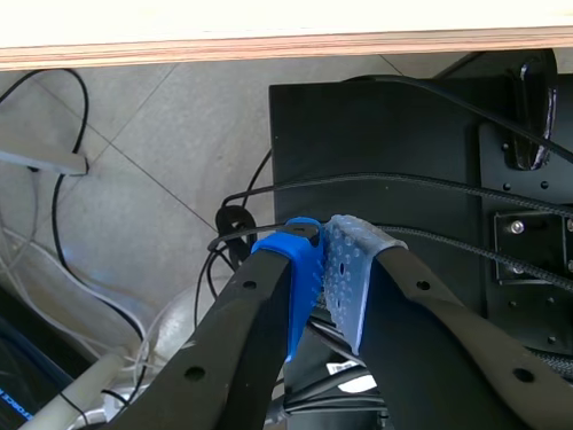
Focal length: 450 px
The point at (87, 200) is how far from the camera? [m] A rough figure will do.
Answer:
0.86m.
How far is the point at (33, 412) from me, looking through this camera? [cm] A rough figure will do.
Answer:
73cm.
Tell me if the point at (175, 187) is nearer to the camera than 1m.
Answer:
Yes.
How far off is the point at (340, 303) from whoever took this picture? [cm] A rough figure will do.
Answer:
12cm.
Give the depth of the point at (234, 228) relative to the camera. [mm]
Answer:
424mm.
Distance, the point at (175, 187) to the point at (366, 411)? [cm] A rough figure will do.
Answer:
62cm.
